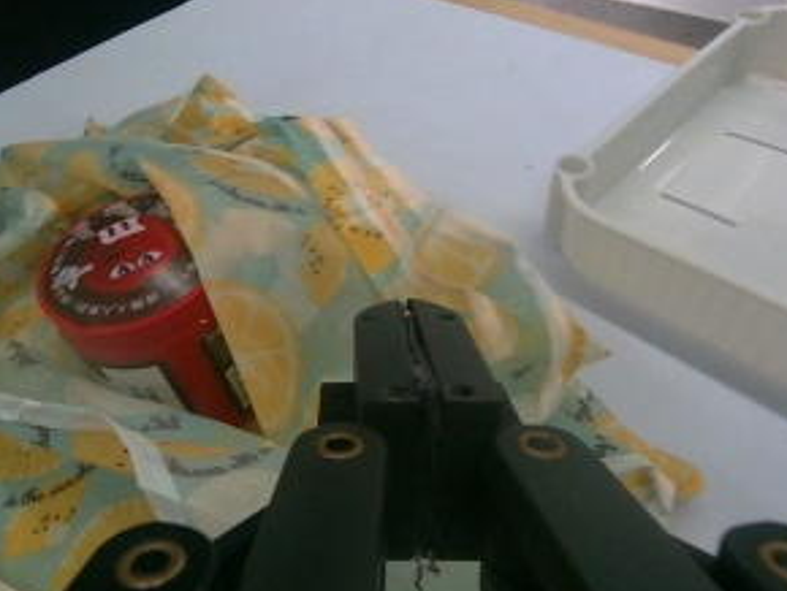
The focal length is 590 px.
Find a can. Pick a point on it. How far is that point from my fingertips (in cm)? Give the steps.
Where the fingertips would meet: pixel (401, 351), depth ≈ 11.2 cm
Can: pixel (137, 310), depth ≈ 17.7 cm
Ahead = object depth - fingertip depth = 17.7 - 11.2 = 6.5 cm
Right of the fingertips ≈ -7.4 cm
Down from the fingertips ≈ -0.8 cm
Straight-line distance = √(ahead² + right² + down²) = √(6.5² + (-7.4)² + (-0.8)²) = 9.9 cm
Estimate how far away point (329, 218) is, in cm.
20.5
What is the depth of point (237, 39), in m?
0.441
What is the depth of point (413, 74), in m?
0.381
